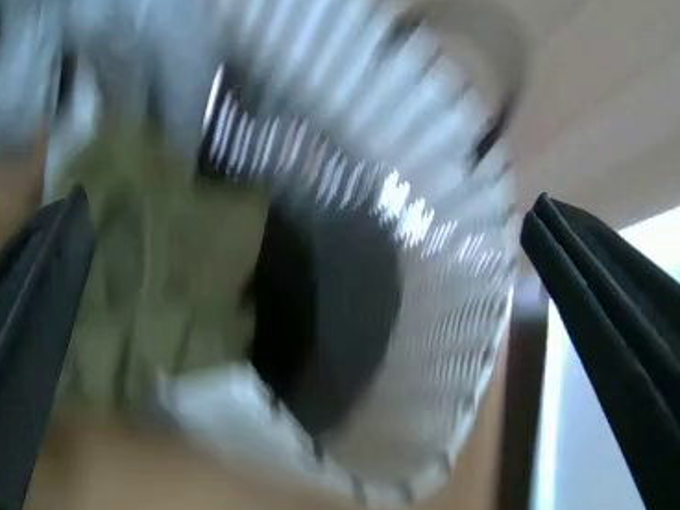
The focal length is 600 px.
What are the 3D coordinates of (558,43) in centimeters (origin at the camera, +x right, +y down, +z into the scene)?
(27.9, -27.2, 80.0)

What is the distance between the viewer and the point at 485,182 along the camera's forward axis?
1.746 ft

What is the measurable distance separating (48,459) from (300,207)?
1.364 feet

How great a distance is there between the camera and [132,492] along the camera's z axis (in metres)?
0.701

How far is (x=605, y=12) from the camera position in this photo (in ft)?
2.468

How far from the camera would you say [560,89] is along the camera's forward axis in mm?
876

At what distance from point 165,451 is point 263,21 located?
52.2cm

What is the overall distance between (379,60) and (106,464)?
21.81 inches

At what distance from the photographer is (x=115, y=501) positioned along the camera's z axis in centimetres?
68.9

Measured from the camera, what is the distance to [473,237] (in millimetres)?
545

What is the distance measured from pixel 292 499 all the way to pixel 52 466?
1.013ft

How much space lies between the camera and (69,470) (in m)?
0.677

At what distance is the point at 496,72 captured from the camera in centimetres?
84.9

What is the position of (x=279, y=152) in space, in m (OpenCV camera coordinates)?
(-0.070, -0.117, 0.681)

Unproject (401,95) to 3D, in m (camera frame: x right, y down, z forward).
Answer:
(0.056, -0.147, 0.561)

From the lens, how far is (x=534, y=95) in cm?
88.7
